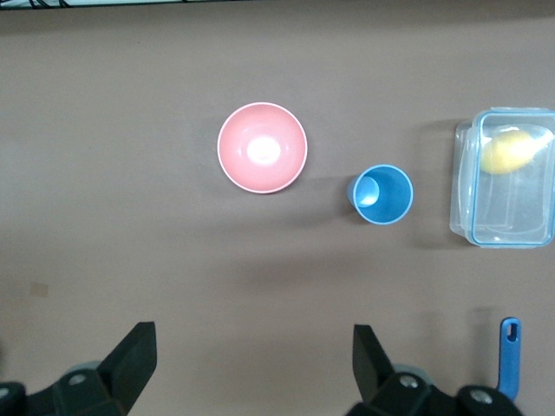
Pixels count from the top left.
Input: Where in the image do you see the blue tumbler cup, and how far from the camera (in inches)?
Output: 381,195, 21.8 inches
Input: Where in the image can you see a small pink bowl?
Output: 262,147
